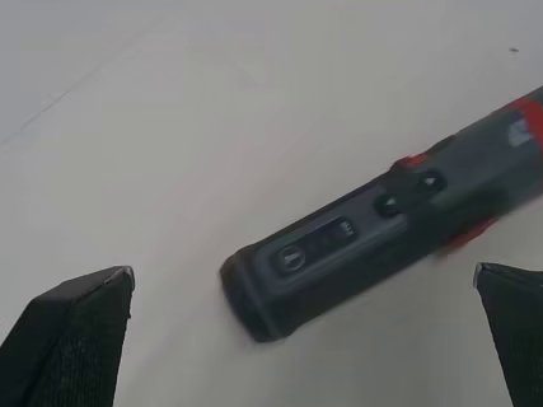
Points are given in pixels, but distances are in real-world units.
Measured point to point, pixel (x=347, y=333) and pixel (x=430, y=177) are 6.0 centimeters apart.
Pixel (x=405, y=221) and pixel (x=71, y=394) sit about 11.9 centimeters from each other.
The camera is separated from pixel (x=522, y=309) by 8.5 centimeters.
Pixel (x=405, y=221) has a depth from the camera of 16.2 centimeters.
